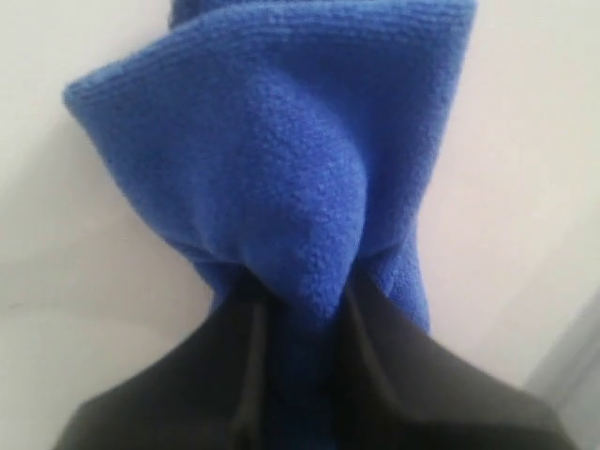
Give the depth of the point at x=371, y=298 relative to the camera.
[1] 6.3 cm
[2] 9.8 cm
[2]
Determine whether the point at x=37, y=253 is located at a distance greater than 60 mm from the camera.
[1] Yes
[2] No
[1]
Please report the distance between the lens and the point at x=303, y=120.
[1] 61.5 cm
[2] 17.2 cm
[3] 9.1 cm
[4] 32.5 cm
[3]
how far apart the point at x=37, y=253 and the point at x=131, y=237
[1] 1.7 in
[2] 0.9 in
[2]
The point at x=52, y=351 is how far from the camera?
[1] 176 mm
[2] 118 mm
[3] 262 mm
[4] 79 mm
[2]
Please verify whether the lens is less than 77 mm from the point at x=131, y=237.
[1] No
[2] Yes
[1]
